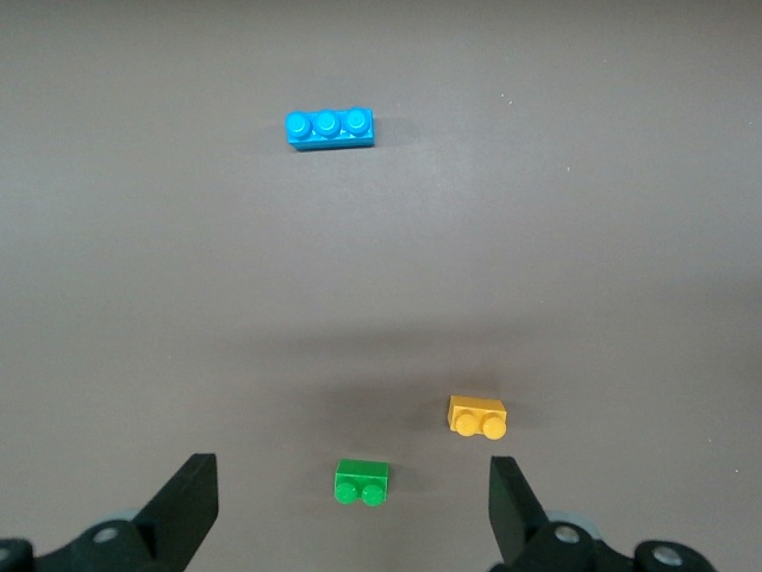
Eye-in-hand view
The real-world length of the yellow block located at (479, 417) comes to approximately 2.6 in.
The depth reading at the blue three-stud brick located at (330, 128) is 18.9 in.
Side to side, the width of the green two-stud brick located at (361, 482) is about 2.5 in.
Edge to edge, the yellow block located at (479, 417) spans 1.7 in.
